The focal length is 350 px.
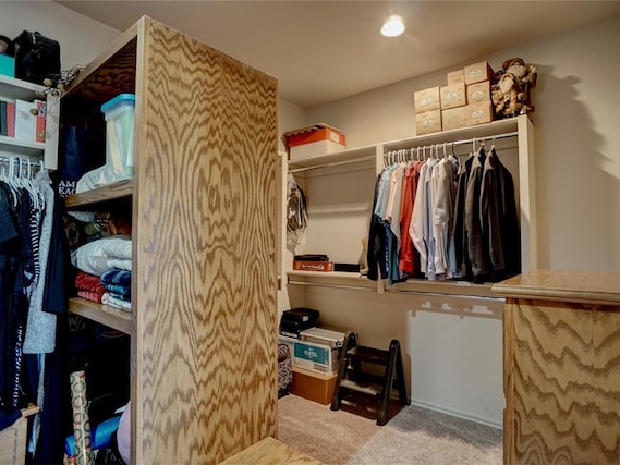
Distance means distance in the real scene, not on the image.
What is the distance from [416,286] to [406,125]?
132 cm

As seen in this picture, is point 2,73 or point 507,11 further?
point 507,11

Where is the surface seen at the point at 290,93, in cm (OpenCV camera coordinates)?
(-18, -127, 324)

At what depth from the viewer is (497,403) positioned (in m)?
2.40

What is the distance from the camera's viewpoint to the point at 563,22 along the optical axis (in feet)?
7.02

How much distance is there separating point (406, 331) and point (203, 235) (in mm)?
2168

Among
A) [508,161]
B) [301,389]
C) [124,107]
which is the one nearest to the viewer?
[124,107]

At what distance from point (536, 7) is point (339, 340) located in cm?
259

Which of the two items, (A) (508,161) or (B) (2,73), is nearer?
(B) (2,73)

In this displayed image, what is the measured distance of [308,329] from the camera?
3203 mm

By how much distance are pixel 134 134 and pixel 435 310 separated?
239 centimetres

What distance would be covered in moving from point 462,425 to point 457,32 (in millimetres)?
2625

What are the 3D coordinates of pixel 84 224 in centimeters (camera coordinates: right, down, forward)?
(-118, -4, 189)

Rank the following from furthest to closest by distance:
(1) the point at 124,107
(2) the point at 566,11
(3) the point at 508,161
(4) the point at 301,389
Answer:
1. (4) the point at 301,389
2. (3) the point at 508,161
3. (2) the point at 566,11
4. (1) the point at 124,107

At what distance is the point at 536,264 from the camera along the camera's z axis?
2.12 metres

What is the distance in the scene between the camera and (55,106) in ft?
5.73

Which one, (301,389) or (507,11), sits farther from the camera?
(301,389)

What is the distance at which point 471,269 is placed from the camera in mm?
2105

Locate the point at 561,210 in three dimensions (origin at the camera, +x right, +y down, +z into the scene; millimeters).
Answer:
(1617, -140, 2226)

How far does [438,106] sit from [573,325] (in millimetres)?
1954

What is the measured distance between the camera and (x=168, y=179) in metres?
1.12

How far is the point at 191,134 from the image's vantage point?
1.18 metres

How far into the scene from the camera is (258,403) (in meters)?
1.35
